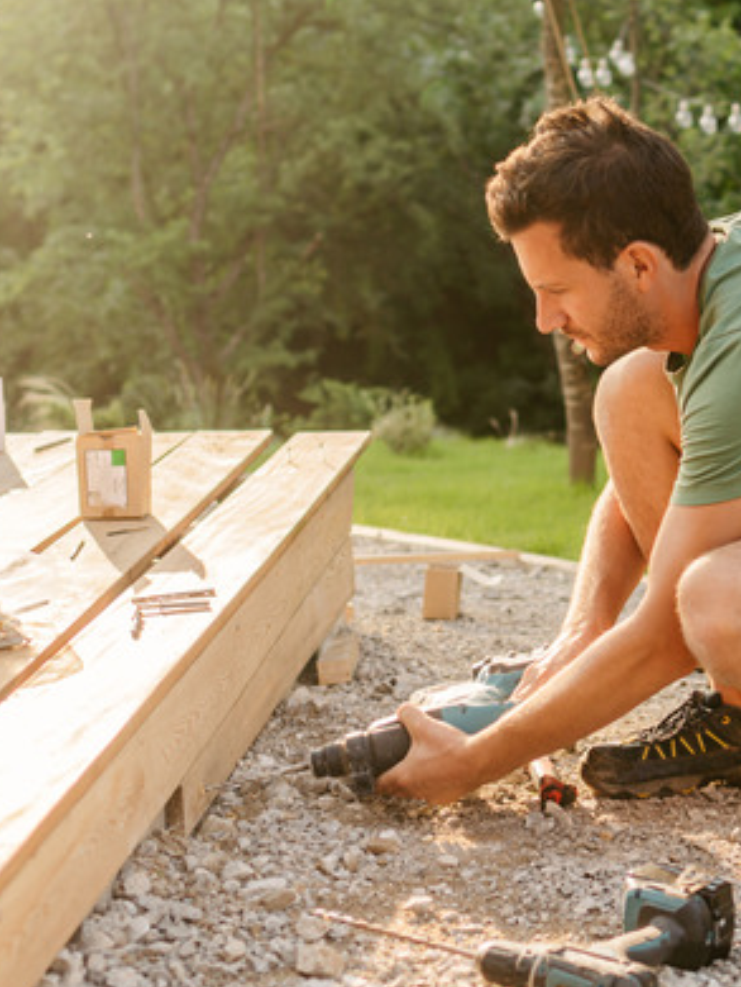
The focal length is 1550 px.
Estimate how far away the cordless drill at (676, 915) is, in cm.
199.4
